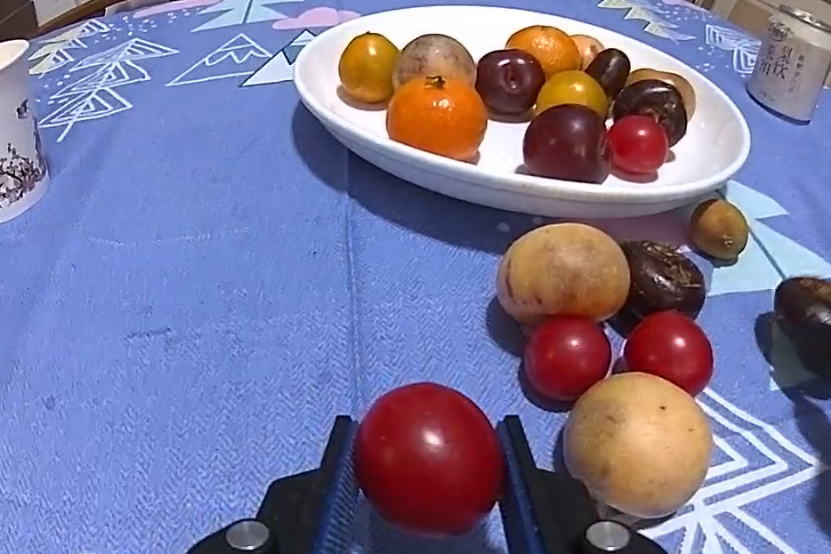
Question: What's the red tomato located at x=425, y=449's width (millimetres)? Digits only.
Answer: 30

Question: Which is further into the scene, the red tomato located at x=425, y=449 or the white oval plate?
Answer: white oval plate

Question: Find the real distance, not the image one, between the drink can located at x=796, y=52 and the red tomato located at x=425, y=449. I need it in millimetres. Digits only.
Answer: 438

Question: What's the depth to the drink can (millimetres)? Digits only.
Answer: 331

